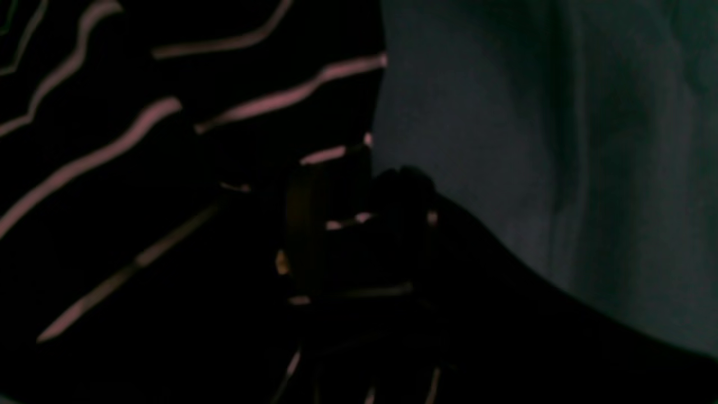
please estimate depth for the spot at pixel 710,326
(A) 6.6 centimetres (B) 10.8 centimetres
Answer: (B)
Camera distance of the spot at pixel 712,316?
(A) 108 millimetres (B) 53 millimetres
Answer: (A)
